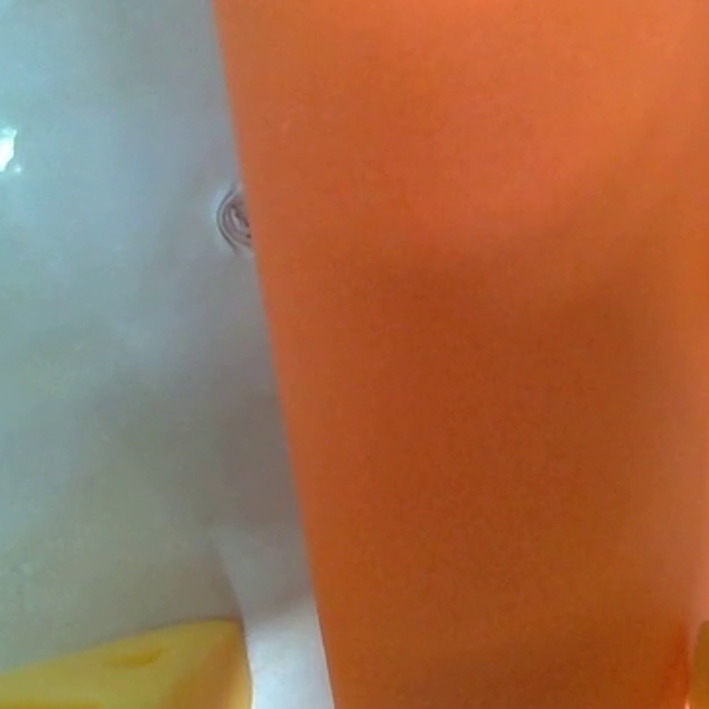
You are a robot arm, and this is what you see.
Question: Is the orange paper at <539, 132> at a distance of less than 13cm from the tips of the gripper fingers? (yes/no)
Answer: yes

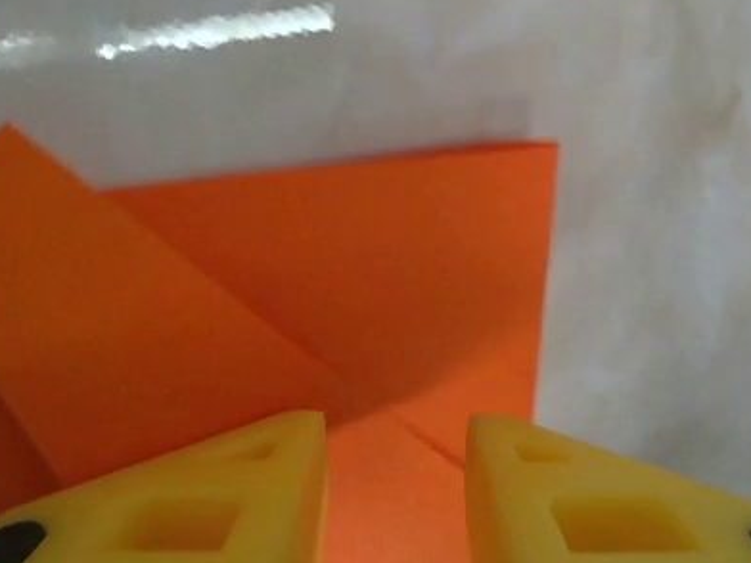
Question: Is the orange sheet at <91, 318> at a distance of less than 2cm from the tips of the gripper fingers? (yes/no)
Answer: no

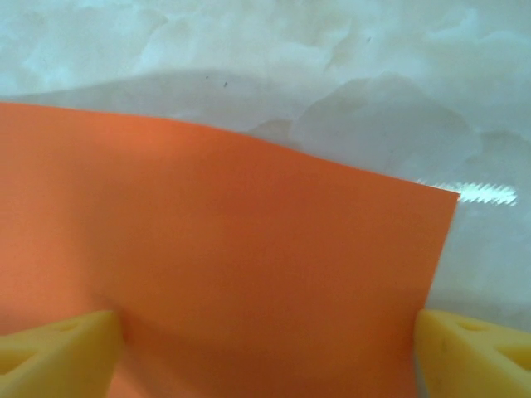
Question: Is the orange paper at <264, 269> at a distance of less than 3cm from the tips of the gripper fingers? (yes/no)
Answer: yes

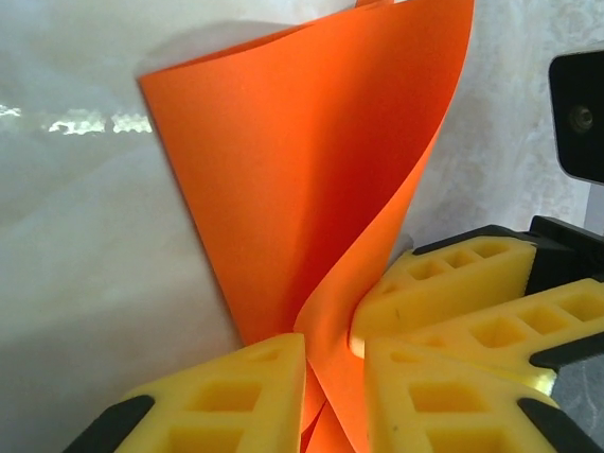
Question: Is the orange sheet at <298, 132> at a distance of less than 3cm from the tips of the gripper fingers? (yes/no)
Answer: no

